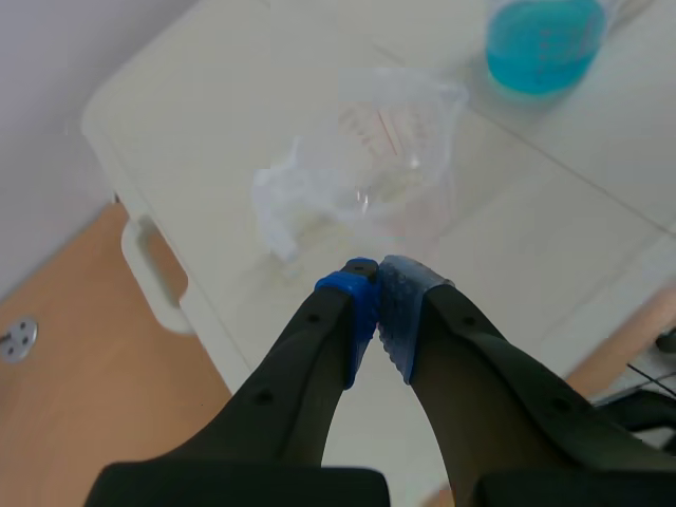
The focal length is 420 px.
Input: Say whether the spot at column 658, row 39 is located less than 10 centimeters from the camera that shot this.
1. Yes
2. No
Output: 2.
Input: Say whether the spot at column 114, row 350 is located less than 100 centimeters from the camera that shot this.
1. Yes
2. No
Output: 1.
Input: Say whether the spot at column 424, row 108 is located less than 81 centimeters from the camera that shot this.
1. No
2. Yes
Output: 2.
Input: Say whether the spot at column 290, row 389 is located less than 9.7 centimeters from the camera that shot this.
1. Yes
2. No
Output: 1.
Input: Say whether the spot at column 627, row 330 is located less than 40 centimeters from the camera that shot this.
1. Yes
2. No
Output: 1.
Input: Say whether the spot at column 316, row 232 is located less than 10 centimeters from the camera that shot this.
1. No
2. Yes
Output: 1.
